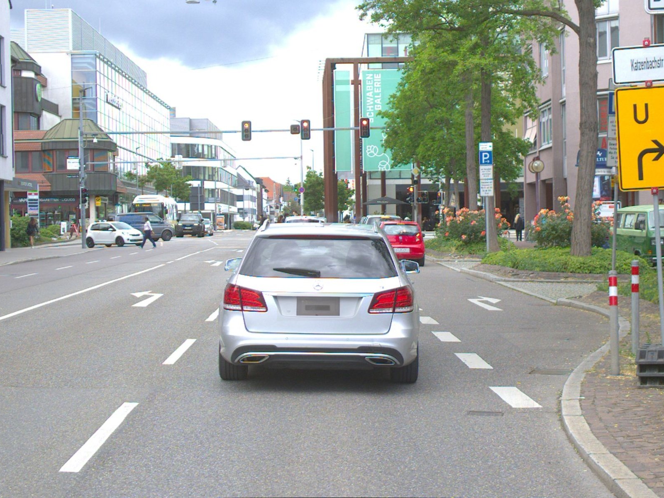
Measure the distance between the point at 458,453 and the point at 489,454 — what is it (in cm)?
22

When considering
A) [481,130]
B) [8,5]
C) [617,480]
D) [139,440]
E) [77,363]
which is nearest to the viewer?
[617,480]

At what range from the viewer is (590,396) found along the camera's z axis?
1213 centimetres

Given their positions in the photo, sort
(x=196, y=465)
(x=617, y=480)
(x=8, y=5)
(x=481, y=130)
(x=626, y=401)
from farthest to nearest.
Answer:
(x=8, y=5)
(x=481, y=130)
(x=626, y=401)
(x=196, y=465)
(x=617, y=480)

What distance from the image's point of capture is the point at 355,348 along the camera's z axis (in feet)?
39.0

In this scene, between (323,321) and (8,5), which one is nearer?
(323,321)

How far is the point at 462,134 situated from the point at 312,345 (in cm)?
4887

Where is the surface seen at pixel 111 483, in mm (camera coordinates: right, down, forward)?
(-1286, 1354, 8273)

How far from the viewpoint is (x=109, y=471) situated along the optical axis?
864cm

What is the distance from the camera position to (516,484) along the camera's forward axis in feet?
27.5

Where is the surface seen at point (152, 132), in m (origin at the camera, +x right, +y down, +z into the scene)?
(-9.30, -6.01, 73.77)

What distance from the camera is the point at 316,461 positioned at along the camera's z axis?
29.7 feet

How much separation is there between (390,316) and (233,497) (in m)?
4.29

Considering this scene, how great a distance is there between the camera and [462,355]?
16.1 metres

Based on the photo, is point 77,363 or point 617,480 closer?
point 617,480

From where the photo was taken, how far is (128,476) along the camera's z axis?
852 centimetres

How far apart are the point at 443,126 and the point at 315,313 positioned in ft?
168

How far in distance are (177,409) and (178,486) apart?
312 centimetres

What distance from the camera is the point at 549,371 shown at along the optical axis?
14686 mm

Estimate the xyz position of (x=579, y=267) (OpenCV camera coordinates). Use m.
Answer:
(5.96, 0.45, 34.24)

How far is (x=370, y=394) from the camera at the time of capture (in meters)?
12.6

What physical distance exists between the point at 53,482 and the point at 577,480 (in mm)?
3091

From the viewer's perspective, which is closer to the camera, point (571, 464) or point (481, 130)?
point (571, 464)
